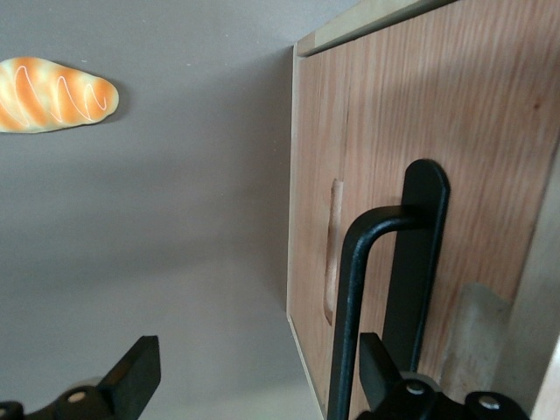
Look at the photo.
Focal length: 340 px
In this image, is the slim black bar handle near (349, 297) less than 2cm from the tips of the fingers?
No.

